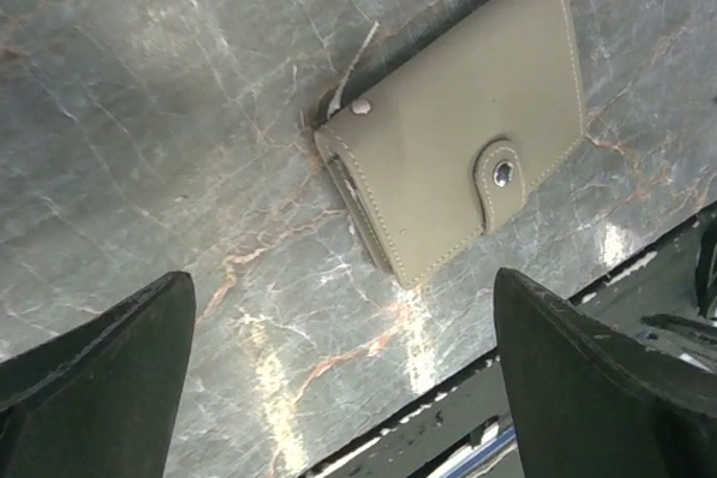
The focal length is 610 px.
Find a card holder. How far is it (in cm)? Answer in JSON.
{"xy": [441, 149], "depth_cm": 20.8}
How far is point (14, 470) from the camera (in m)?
0.069
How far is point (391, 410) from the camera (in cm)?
27.5
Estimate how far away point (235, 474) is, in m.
0.234
